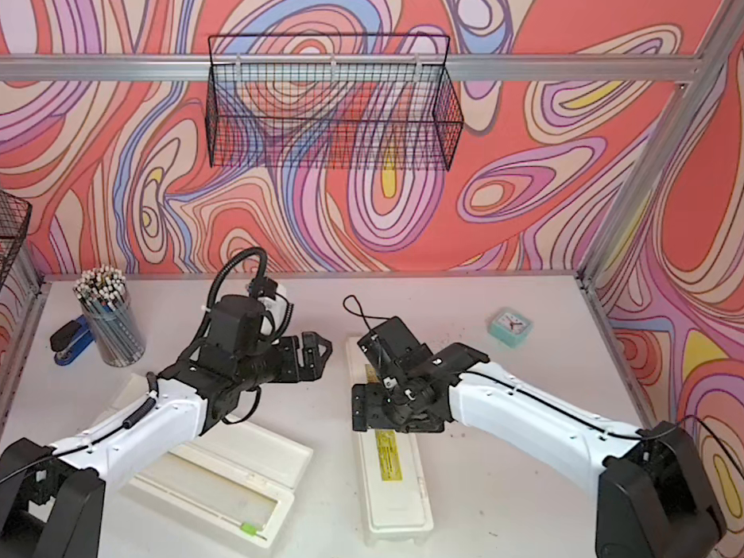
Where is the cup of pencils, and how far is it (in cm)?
(103, 292), 95.3 cm
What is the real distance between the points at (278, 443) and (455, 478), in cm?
29.0
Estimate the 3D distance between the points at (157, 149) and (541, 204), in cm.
74.1
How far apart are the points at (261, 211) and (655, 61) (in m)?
0.694
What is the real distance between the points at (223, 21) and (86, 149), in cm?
33.9
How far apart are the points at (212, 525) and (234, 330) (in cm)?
31.0
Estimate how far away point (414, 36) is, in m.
0.908
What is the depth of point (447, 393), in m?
0.620
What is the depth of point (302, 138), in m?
1.031
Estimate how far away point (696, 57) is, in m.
0.905
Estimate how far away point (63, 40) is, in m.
0.897
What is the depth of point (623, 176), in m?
1.090
